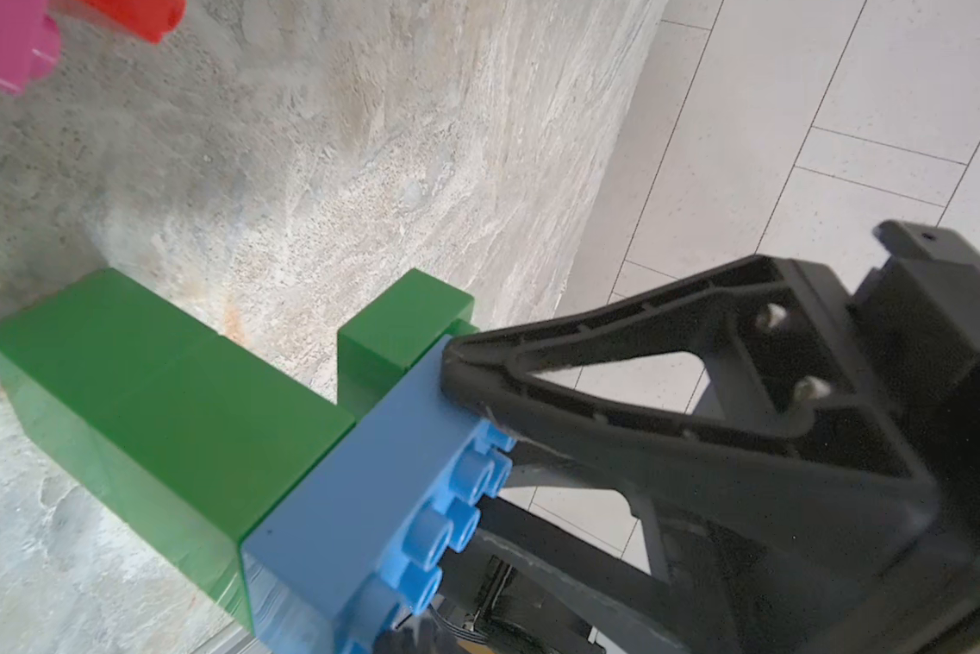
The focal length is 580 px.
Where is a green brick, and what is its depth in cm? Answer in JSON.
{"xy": [418, 310], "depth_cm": 14.4}
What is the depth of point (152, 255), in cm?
14.4
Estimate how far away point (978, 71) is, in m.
0.509
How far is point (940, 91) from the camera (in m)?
0.522
